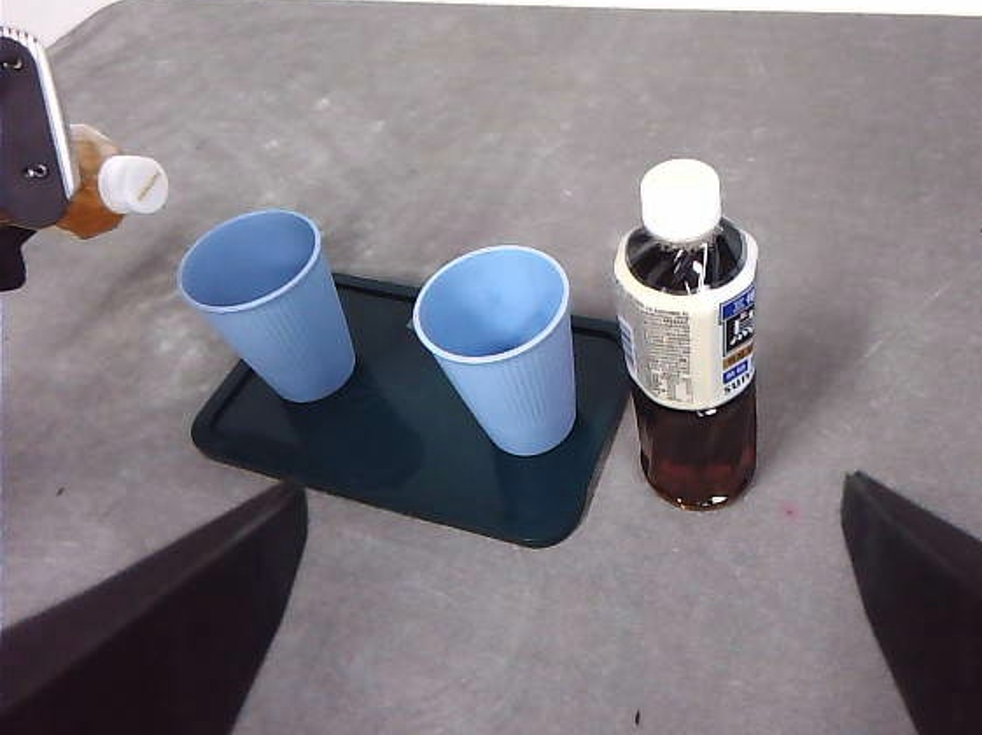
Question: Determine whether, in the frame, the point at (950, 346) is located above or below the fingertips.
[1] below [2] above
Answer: 2

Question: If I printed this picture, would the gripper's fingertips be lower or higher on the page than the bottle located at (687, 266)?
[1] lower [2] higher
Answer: 1

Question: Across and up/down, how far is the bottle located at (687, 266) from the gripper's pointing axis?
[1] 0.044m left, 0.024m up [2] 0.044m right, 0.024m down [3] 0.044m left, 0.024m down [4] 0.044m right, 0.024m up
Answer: 2

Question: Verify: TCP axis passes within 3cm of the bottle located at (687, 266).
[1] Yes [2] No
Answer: 2

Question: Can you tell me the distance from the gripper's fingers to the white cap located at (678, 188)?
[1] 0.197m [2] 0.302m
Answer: 1

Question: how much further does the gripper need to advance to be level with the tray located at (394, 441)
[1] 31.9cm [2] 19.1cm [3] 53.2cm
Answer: 1

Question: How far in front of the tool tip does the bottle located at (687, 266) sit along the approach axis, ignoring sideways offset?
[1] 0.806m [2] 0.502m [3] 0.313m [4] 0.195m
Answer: 4

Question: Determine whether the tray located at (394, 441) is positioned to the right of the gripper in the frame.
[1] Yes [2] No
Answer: 2

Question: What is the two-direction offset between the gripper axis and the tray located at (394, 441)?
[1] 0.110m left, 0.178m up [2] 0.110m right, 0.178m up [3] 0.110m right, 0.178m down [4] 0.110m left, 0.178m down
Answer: 4

